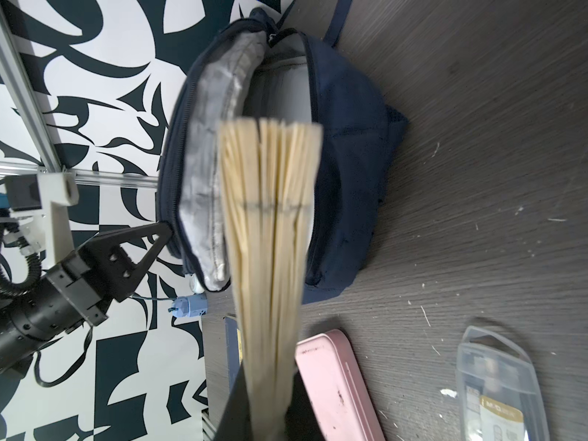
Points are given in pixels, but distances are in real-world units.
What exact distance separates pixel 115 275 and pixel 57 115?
55.7 centimetres

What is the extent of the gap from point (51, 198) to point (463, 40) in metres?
0.376

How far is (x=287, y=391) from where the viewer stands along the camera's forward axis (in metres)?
0.064

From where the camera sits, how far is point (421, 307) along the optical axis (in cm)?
23.3

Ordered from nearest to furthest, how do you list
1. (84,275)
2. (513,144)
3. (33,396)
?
(513,144) → (84,275) → (33,396)

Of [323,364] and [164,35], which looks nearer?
[323,364]

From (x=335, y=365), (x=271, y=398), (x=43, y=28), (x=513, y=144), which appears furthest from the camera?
(x=43, y=28)

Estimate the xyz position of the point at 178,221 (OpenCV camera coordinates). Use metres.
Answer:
(-0.113, 0.001, 0.230)

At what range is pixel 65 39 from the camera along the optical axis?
389 mm

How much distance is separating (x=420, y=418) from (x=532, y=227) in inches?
6.91

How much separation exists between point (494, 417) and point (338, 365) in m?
0.130

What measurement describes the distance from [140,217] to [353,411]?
2.768 feet

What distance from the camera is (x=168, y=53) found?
1.484 ft

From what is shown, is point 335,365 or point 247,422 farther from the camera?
point 335,365

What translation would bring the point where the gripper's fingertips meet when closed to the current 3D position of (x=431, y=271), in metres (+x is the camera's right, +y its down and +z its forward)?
(0.128, -0.010, 0.134)

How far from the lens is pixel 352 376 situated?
27.1cm

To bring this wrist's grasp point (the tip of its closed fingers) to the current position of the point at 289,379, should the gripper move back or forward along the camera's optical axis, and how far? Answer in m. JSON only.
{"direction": "back", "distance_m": 0.029}

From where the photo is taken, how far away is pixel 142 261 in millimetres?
249

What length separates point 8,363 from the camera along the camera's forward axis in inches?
7.86

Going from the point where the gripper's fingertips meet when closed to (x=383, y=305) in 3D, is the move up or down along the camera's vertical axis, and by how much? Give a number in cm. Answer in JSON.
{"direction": "down", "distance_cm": 3.1}

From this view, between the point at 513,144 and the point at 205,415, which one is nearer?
the point at 513,144

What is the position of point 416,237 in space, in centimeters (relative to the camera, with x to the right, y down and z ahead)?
(11.0, 1.4, 23.7)

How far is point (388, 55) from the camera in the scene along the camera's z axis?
0.262 metres

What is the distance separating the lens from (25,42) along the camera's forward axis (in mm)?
380

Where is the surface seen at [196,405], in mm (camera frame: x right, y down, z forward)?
(-312, 551, 755)

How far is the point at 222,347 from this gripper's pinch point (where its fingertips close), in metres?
0.620

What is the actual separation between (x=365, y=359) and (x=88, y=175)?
922 mm
